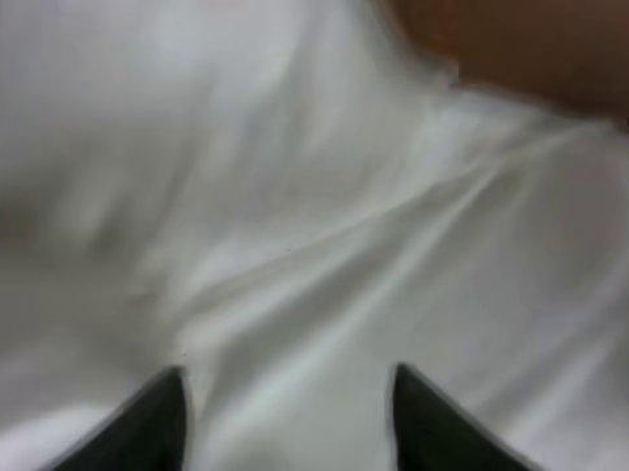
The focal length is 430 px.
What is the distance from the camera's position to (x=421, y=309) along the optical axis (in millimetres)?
204

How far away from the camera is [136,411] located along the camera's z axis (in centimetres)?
7.0

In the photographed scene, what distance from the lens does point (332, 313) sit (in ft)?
0.586

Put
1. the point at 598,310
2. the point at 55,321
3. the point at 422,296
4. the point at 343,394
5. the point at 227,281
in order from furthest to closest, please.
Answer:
the point at 598,310, the point at 422,296, the point at 343,394, the point at 227,281, the point at 55,321

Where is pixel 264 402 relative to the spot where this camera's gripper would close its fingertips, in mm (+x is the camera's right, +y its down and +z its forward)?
(-14, 31, 68)

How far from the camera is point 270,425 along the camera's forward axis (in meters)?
0.165

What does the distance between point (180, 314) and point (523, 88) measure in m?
0.216

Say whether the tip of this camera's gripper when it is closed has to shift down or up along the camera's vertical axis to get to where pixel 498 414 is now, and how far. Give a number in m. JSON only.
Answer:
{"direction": "down", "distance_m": 0.063}

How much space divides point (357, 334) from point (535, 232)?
130mm

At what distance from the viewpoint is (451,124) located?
0.692 feet

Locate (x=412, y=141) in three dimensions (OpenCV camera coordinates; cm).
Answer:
(4.5, -4.3, 19.9)

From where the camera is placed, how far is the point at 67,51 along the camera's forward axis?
12.7cm

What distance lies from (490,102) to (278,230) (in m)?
0.138

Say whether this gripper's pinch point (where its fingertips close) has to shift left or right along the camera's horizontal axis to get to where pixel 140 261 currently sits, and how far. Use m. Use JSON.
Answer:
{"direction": "left", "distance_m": 0.052}

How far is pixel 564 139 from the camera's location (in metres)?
0.258

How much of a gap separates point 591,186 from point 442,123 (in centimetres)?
13.2

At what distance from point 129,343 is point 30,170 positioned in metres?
0.062

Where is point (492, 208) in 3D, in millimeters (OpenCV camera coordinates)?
(92, -14, 227)

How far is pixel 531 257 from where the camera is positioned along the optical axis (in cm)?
24.5

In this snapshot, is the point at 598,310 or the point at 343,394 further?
the point at 598,310

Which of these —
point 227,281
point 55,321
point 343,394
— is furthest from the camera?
point 343,394

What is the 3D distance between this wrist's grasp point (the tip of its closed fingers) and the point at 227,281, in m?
0.068

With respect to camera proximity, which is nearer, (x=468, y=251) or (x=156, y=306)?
(x=156, y=306)

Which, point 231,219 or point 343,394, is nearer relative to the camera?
point 231,219

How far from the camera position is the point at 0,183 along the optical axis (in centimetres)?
11.9

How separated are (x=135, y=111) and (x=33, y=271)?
6.0 centimetres

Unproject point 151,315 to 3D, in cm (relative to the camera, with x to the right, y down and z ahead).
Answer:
(-5.6, 2.7, 14.2)
